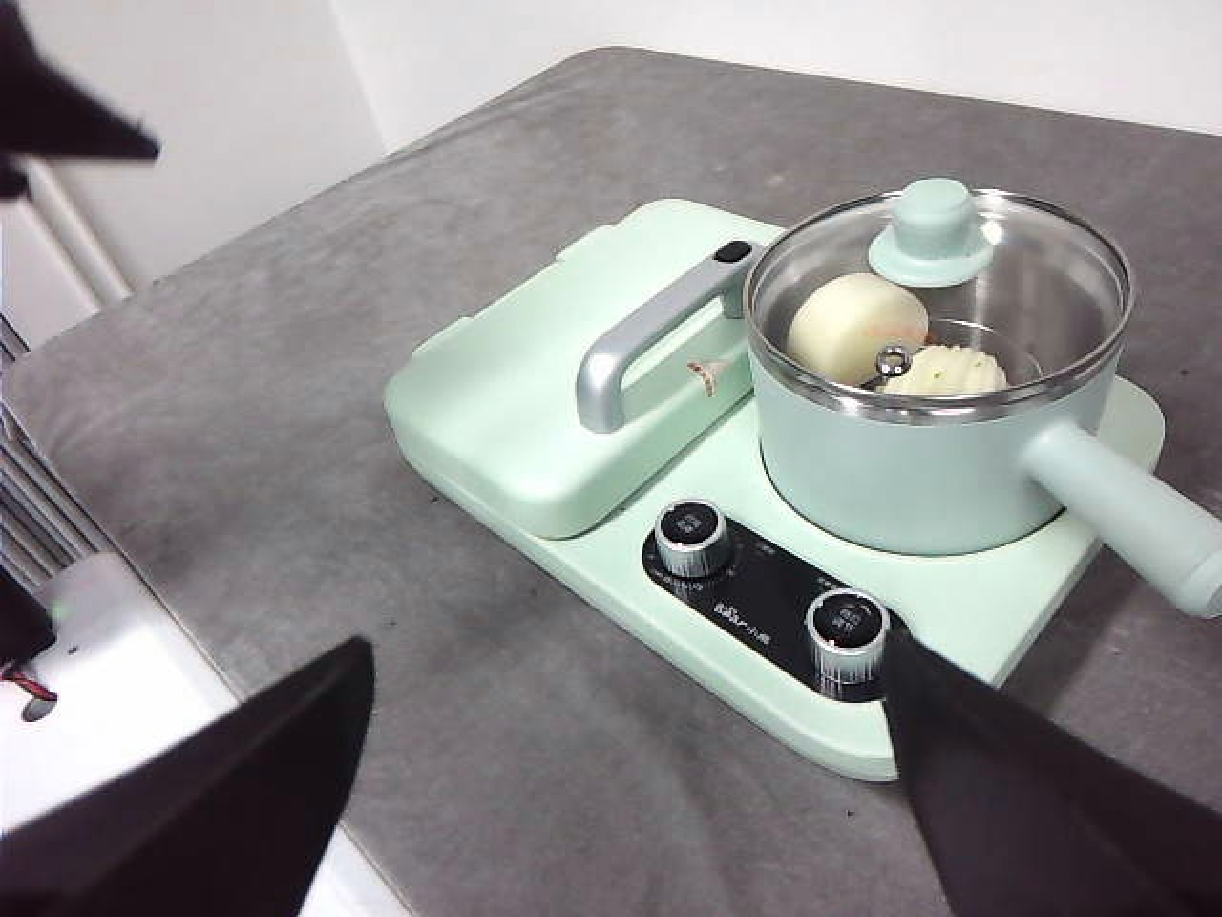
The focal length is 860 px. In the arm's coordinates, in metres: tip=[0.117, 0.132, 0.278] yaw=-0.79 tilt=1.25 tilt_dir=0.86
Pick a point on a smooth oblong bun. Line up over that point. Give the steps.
Smooth oblong bun: pixel (856, 321)
Spot straight below the gripper: below the image
Offset right in the image ≈ 0.080 m
Offset up in the image ≈ 0.275 m
Image right, in the arm's axes = (cos(yaw), sin(yaw)) = (cos(-0.79), sin(-0.79)) = (0.704, -0.710)
Image up, in the arm's axes = (-sin(yaw), cos(yaw)) = (0.710, 0.704)
Move = offset right * image right + offset up * image up = 0.080 * (0.704, -0.710) + 0.275 * (0.710, 0.704) = (0.252, 0.137) m
New position = tip + move = (0.117, 0.132) + (0.252, 0.137) = (0.369, 0.269) m
Length of the move = sqrt(0.252^2 + 0.137^2) = 0.287 m
Already lined up (within 0.02 m)? 0.287 >= 0.02, so no
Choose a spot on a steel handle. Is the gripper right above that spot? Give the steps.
Steel handle: pixel (642, 344)
Spot straight below the gripper: below the image
Offset right in the image ≈ -0.022 m
Offset up in the image ≈ 0.283 m
Image right, in the arm's axes = (cos(yaw), sin(yaw)) = (cos(-0.79), sin(-0.79)) = (0.704, -0.710)
Image up, in the arm's axes = (-sin(yaw), cos(yaw)) = (0.710, 0.704)
Move = offset right * image right + offset up * image up = -0.022 * (0.704, -0.710) + 0.283 * (0.710, 0.704) = (0.185, 0.215) m
New position = tip + move = (0.117, 0.132) + (0.185, 0.215) = (0.302, 0.347) m
Length of the move = sqrt(0.185^2 + 0.215^2) = 0.284 m
Lined up (within 0.02 m)? 0.284 >= 0.02, so no
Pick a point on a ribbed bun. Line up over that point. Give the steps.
Ribbed bun: pixel (951, 365)
Spot straight below the gripper: below the image
Offset right in the image ≈ 0.110 m
Offset up in the image ≈ 0.227 m
Image right, in the arm's axes = (cos(yaw), sin(yaw)) = (cos(-0.79), sin(-0.79)) = (0.704, -0.710)
Image up, in the arm's axes = (-sin(yaw), cos(yaw)) = (0.710, 0.704)
Move = offset right * image right + offset up * image up = 0.110 * (0.704, -0.710) + 0.227 * (0.710, 0.704) = (0.239, 0.082) m
New position = tip + move = (0.117, 0.132) + (0.239, 0.082) = (0.356, 0.214) m
Length of the move = sqrt(0.239^2 + 0.082^2) = 0.253 m
Already lined up (within 0.02 m)? 0.253 >= 0.02, so no
